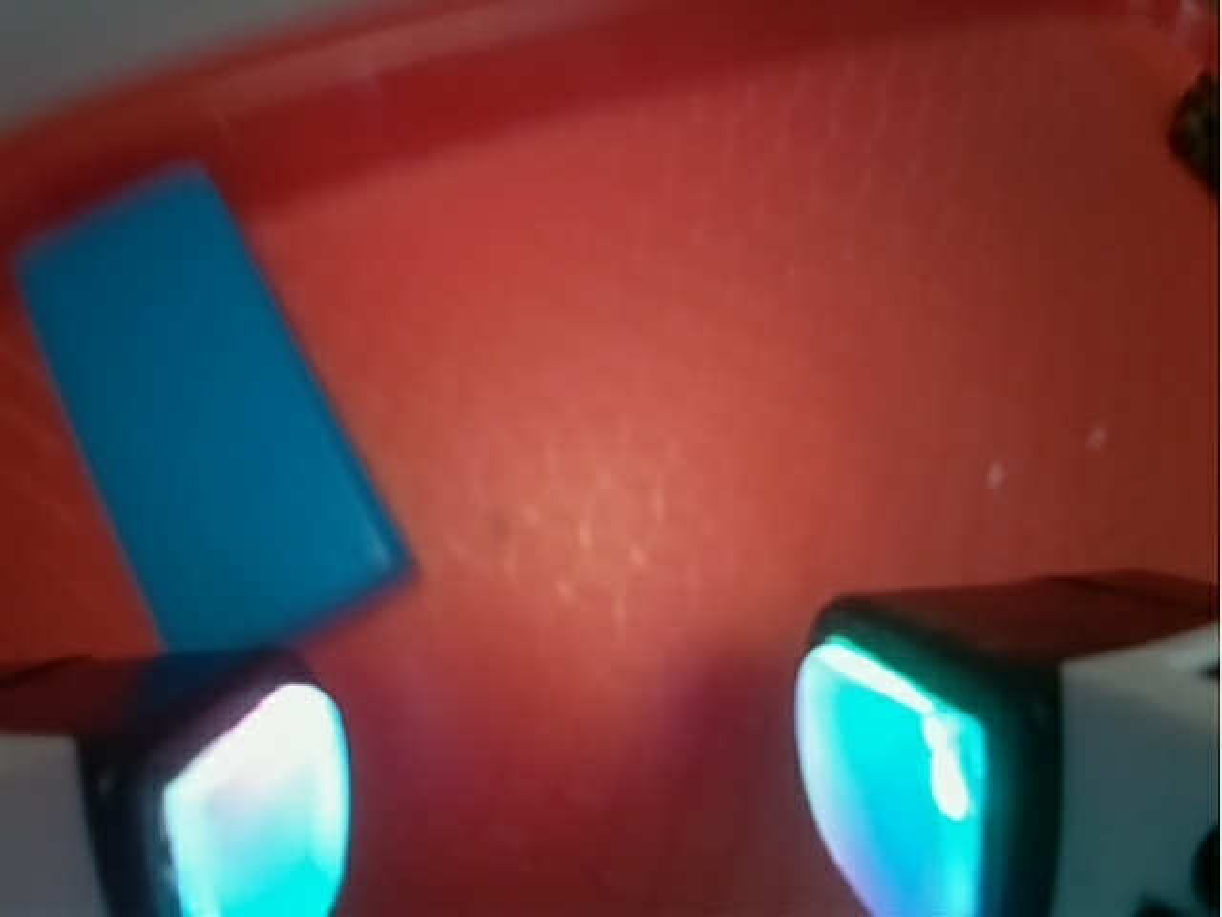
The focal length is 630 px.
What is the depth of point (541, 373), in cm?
10.5
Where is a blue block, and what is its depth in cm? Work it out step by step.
Pixel: (203, 419)
Endpoints: (92, 474), (306, 367)
Apparent size = √((306 − 92)² + (474 − 367)²) = 239 px
Real size ≈ 3.6 cm
Depth = focal length × real size ÷ apparent size = 630 × 3.6 ÷ 239 = 9.5 cm
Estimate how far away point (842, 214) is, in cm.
11.8
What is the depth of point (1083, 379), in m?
0.116
